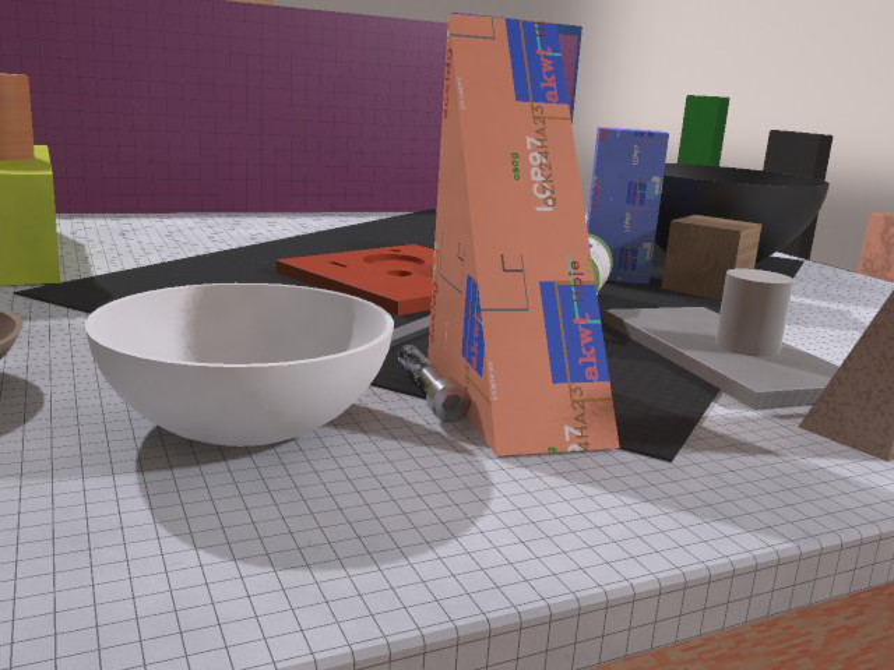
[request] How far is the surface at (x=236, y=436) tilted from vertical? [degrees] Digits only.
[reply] 47
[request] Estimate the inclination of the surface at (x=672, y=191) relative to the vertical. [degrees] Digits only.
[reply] 11
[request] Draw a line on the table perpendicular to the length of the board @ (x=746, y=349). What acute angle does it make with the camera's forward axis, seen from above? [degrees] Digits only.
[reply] 71
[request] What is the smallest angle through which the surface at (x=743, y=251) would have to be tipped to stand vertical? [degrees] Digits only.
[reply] 1
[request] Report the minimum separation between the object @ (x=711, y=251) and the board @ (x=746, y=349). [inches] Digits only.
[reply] 3
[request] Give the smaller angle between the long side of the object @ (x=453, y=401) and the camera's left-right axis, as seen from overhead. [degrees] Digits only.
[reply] 71
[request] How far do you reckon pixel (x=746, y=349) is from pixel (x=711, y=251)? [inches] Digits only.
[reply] 7
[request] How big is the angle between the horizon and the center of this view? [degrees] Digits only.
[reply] 17
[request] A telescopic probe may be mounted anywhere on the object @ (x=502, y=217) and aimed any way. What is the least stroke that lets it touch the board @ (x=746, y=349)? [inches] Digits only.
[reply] 4
